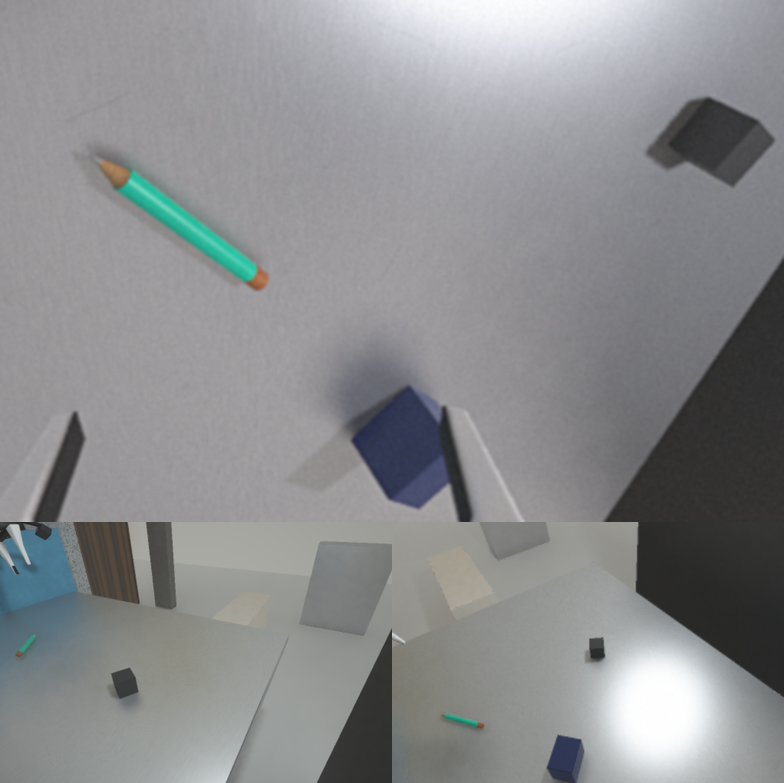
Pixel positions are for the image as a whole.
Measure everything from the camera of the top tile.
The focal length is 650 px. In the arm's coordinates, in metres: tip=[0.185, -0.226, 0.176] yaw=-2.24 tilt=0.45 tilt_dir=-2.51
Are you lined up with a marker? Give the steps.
Marker: at (182, 222)
Spot straight below the gripper: (72, 64)
Gap right in the picture ~ 0.030 m
Gap up in the picture ~ -0.082 m
Picture right, in the arm's axes = (cos(yaw), sin(yaw)) = (cos(-2.24), sin(-2.24)) = (-0.620, -0.784)
Picture up, in the arm's axes = (-sin(yaw), cos(yaw)) = (0.784, -0.620)
Move = gap right * picture right + gap up * picture up = 0.030 * (-0.620, -0.784) + (-0.082) * (0.784, -0.620) = (-0.083, 0.027) m
New position = tip + move = (0.185, -0.226) + (-0.083, 0.027) = (0.102, -0.199) m
Length of the move = sqrt((-0.083)**2 + 0.027**2) = 0.087 m
Lined up (within 0.02 m)? 0.087 >= 0.02, so no
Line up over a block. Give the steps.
Block: at (406, 448)
Spot straight below the gripper: (72, 64)
Gap right in the picture ~ 0.168 m
Gap up in the picture ~ -0.330 m
Picture right, in the arm's axes = (cos(yaw), sin(yaw)) = (cos(-2.24), sin(-2.24)) = (-0.620, -0.784)
Picture up, in the arm's axes = (-sin(yaw), cos(yaw)) = (0.784, -0.620)
Move = gap right * picture right + gap up * picture up = 0.168 * (-0.620, -0.784) + (-0.330) * (0.784, -0.620) = (-0.363, 0.073) m
New position = tip + move = (0.185, -0.226) + (-0.363, 0.073) = (-0.178, -0.153) m
Length of the move = sqrt((-0.363)**2 + 0.073**2) = 0.370 m
Lined up before the move (within 0.02 m)? 0.370 >= 0.02, so no
